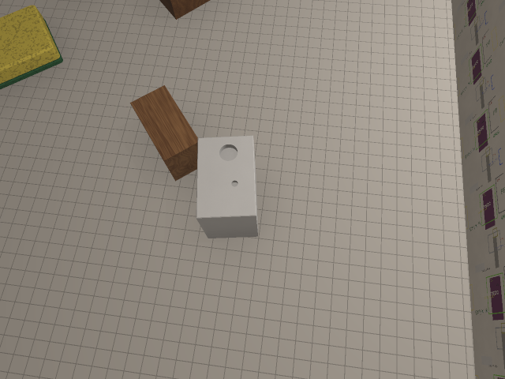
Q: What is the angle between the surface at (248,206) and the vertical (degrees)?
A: about 90 degrees
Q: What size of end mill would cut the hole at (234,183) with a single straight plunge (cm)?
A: about 0.5 cm
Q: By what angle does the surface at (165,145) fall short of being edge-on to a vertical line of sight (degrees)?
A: about 90 degrees
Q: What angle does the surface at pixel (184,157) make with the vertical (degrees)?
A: about 0 degrees
